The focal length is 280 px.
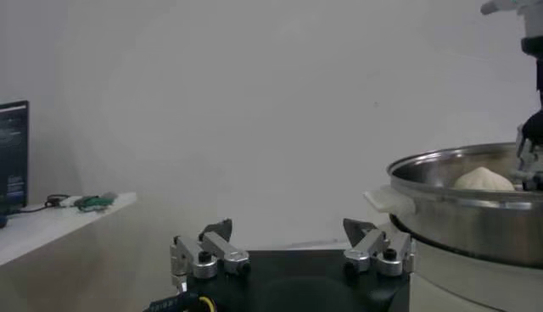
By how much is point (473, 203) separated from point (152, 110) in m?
0.695

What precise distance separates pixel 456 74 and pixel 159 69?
2.292 feet

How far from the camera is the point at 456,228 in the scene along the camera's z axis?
11.45 inches

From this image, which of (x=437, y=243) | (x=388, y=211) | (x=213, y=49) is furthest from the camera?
(x=213, y=49)

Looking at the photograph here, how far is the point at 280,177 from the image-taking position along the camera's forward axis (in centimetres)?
69.9

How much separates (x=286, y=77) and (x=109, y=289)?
0.779 meters

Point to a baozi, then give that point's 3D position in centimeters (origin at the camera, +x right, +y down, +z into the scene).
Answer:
(482, 179), at (30.5, 3.0, 40.4)

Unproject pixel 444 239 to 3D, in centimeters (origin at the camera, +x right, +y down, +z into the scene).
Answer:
(18.8, 8.9, 30.6)

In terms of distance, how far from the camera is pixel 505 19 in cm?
58.9

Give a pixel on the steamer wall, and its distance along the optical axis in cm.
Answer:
[462,212], 28.2 cm

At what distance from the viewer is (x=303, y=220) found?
2.330 ft

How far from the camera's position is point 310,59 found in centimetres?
65.0

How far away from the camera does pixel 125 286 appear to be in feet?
2.617

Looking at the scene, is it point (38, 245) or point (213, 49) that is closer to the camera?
point (38, 245)

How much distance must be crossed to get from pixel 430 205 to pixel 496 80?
1.600 ft

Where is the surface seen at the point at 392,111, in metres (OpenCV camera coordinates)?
(0.274, -0.109, 0.644)

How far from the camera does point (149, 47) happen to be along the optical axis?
27.26 inches

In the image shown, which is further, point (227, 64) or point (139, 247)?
point (139, 247)

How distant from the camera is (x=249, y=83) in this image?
67.4 cm
